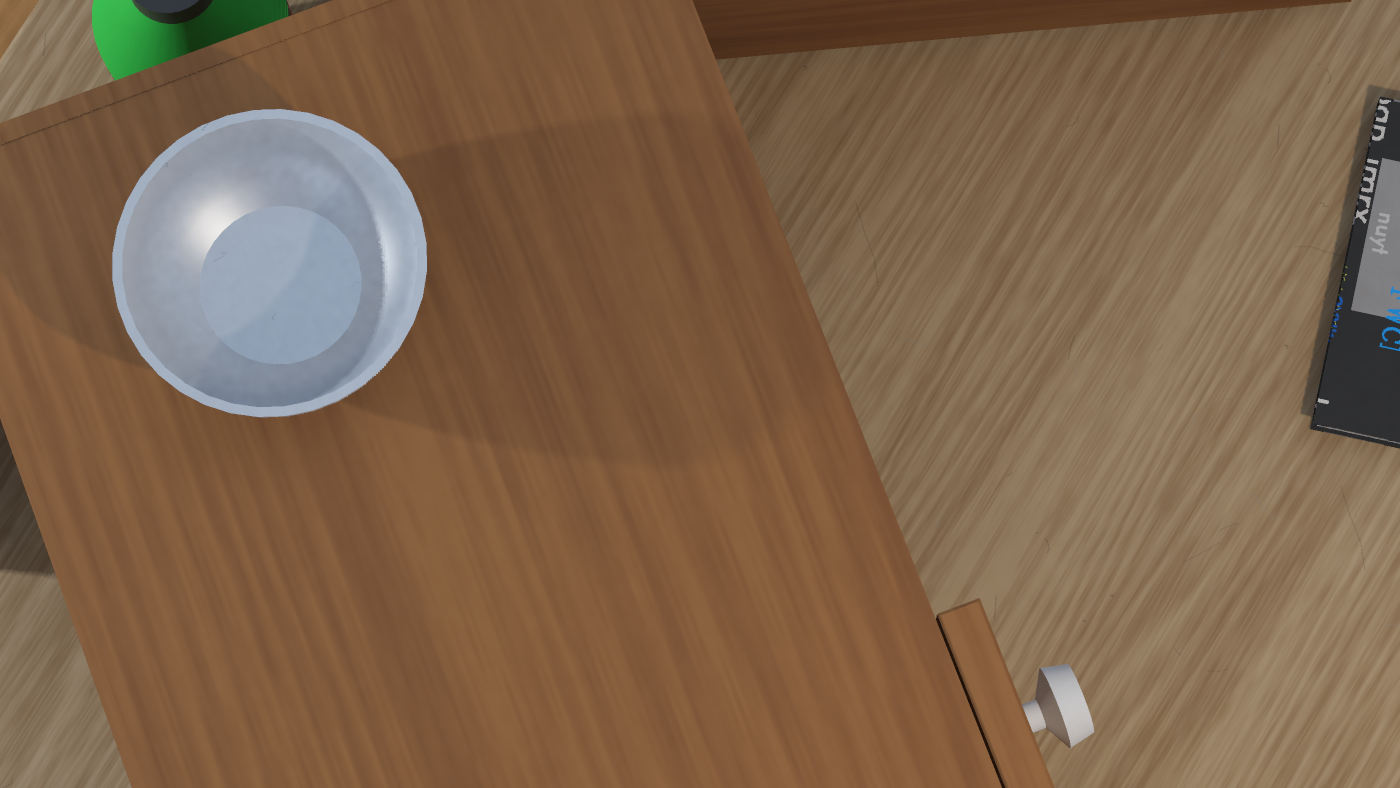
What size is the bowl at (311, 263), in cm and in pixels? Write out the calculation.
Actual size ≈ 9.5 cm
Opposite edges: (112, 263), (426, 263)
Size in the image = 426 - 112 = 314 px
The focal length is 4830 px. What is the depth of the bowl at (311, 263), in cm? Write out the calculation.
Distance = focal length × actual size / size in the image = 4830 × 9.5 / 314 = 146.1 cm
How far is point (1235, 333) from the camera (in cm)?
170.3
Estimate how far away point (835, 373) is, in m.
1.491
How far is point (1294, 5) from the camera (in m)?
1.721
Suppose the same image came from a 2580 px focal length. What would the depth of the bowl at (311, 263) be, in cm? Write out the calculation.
Distance = focal length × actual size / size in the image = 2580 × 9.5 / 314 = 78.1 cm
